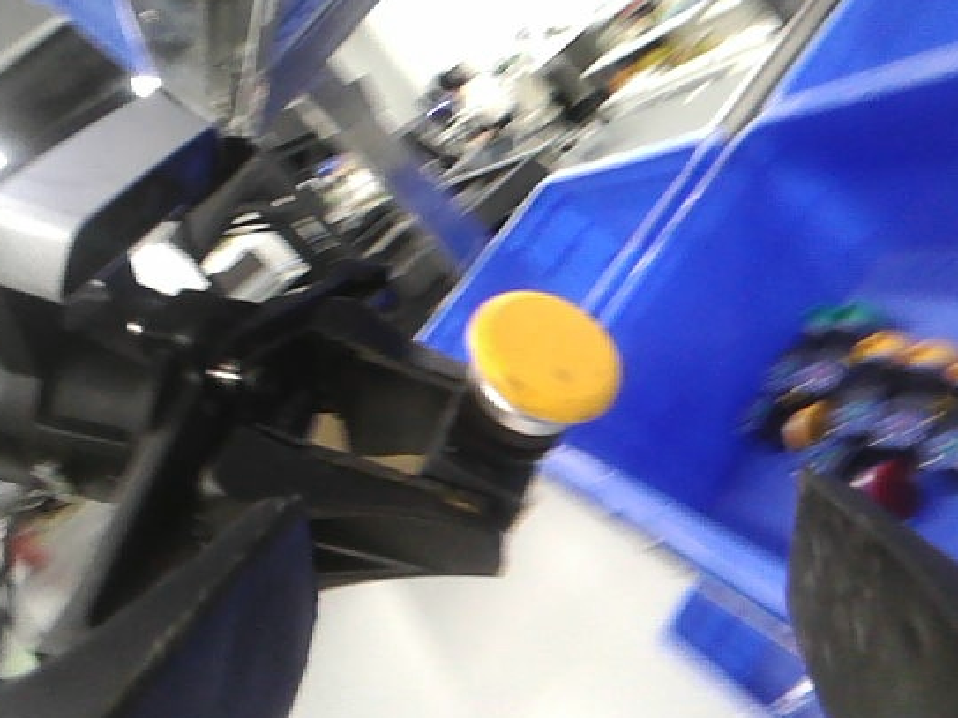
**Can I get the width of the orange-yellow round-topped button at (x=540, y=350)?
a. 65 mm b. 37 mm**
b

